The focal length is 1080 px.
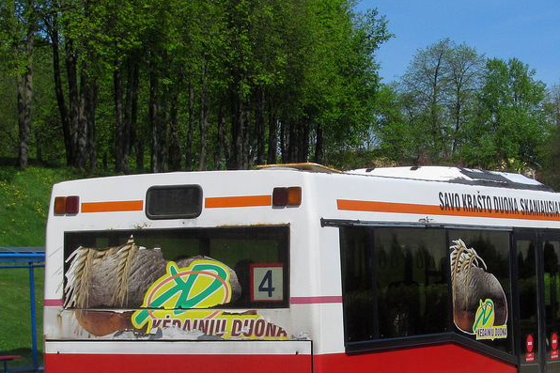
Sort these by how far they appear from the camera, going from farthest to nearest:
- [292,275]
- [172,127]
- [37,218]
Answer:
[172,127] > [37,218] > [292,275]

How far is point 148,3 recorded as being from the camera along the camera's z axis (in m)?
42.6

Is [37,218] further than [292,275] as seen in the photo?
Yes

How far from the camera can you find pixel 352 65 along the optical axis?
59810 mm

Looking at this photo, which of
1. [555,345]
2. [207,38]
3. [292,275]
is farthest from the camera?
[207,38]

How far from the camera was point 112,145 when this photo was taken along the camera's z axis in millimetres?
73156

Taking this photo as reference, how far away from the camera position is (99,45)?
41202mm

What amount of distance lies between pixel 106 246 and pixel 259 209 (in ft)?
4.68

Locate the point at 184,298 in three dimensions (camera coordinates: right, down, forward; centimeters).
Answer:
(-73, 86, 832)

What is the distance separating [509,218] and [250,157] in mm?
54026

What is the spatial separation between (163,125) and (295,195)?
5375 centimetres

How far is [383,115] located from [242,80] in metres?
23.8

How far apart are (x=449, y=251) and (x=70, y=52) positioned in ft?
122

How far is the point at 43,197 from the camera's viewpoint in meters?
40.0

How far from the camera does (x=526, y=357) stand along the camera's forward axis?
1053 cm

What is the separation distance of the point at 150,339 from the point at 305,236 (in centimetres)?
153

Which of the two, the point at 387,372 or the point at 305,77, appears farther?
the point at 305,77

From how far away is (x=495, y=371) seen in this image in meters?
9.99

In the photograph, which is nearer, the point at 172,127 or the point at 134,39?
the point at 134,39

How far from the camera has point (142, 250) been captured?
28.1 ft

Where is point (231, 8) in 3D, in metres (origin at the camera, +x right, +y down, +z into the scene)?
(-2.17, -7.99, 48.54)

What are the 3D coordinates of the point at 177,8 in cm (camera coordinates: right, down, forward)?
(-420, -726, 4420)

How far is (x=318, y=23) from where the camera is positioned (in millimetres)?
50301
